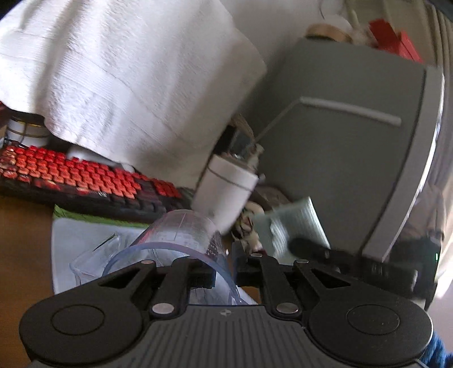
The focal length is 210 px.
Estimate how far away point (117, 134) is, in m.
0.333
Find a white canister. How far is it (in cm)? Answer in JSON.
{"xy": [227, 184], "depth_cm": 35.5}
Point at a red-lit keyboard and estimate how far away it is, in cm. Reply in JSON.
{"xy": [106, 189], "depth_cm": 26.3}
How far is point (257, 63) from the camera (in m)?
0.496
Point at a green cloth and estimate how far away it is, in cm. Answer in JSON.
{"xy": [59, 212], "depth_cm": 19.2}
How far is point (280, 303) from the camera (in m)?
0.063
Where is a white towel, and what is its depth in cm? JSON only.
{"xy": [143, 83], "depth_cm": 32.4}
